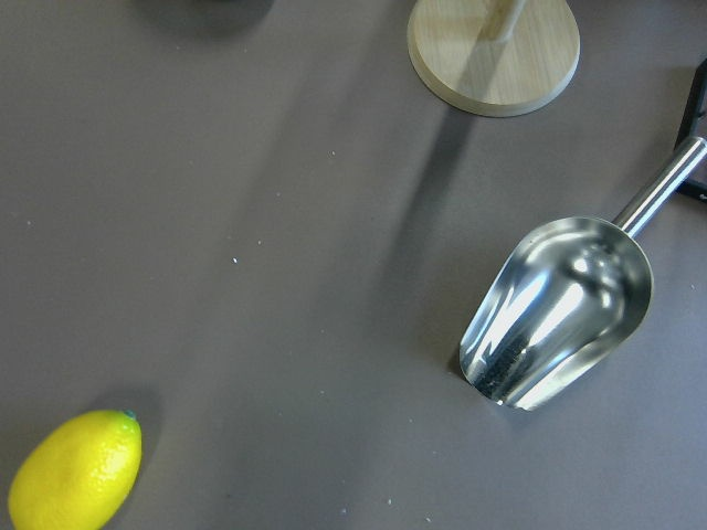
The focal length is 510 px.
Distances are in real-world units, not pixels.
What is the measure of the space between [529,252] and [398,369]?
12.7 cm

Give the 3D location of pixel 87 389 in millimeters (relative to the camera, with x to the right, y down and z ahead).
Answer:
(-194, 91, 370)

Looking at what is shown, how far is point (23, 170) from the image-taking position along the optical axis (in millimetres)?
414

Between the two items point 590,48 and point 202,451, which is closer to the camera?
point 202,451

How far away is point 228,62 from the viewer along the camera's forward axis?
445mm

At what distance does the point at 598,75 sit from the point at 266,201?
30.9 centimetres

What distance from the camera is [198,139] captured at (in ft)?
1.392

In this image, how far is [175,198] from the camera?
0.410 meters

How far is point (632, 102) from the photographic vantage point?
17.35 inches

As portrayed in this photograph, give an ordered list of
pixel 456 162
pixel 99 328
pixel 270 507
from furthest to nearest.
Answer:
pixel 456 162
pixel 99 328
pixel 270 507

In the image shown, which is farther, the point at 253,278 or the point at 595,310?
the point at 253,278

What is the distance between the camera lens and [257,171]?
41.8cm

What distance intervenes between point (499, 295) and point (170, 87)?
0.321m

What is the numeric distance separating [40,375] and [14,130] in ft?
0.677

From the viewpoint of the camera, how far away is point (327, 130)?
429 mm

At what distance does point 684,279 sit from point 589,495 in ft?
0.595

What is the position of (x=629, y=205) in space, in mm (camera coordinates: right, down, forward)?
(198, -42, 369)

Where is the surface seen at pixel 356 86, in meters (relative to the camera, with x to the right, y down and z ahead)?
(0.001, -0.152, 0.440)

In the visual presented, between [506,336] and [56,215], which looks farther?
[56,215]

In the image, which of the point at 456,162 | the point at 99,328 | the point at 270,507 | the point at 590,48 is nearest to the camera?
the point at 270,507

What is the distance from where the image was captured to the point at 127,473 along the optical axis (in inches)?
12.64

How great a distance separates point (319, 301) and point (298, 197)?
0.088 meters

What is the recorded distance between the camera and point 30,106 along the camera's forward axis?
43.0cm
